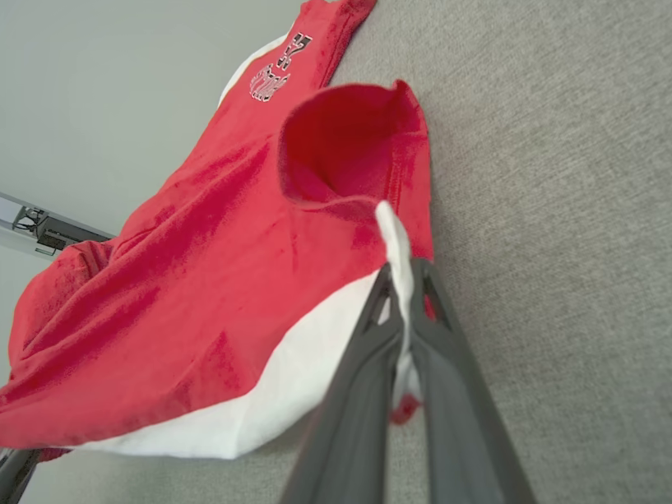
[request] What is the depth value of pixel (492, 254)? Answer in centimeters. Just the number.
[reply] 12.7
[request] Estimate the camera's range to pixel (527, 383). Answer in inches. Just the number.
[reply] 4.3
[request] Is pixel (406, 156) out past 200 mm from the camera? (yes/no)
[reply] no
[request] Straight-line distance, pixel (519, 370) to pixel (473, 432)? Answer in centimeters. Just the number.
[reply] 6.2
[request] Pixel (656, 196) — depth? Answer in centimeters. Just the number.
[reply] 9.5
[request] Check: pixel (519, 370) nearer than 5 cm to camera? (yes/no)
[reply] no
